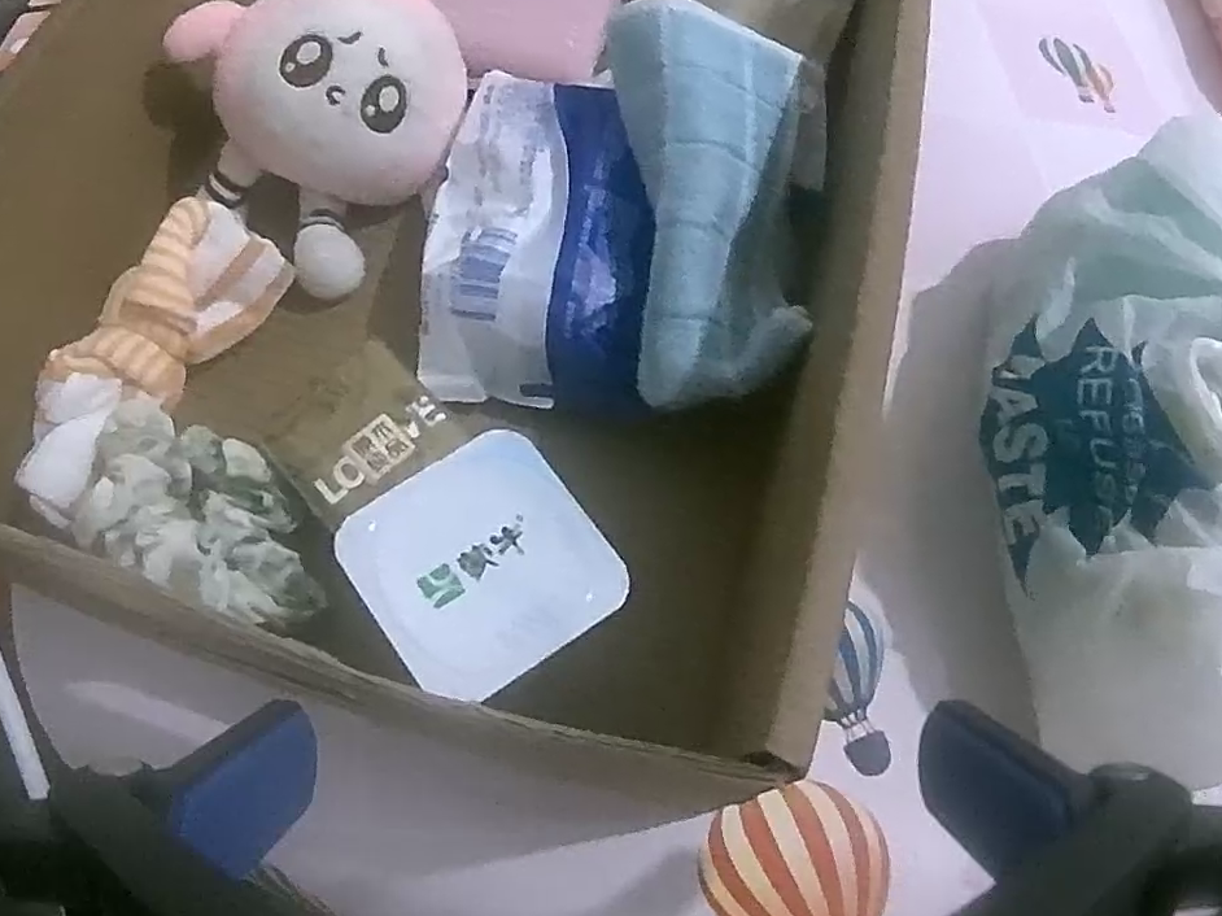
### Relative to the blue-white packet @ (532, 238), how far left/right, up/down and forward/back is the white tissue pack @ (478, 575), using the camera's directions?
0.9 centimeters left; 10.5 centimeters down; 5.6 centimeters back

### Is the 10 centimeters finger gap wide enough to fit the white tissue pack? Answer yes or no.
yes

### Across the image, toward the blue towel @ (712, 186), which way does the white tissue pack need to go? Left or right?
right

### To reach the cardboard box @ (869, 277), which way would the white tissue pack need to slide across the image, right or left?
right

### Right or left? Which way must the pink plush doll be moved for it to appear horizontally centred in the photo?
right

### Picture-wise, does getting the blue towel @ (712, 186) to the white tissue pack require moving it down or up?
down

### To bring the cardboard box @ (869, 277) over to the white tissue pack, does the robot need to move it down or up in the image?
down

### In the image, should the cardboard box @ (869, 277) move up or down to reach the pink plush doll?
up

